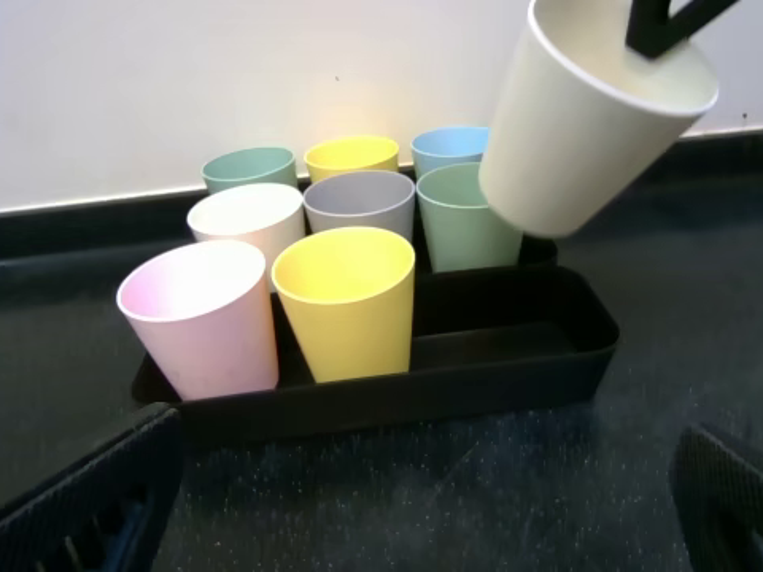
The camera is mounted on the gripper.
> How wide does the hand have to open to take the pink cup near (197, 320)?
7.0 cm
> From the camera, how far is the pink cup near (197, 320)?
25.3 cm
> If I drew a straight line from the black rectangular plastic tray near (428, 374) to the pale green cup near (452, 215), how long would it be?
12.7 cm
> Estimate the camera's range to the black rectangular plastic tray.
27.2 cm
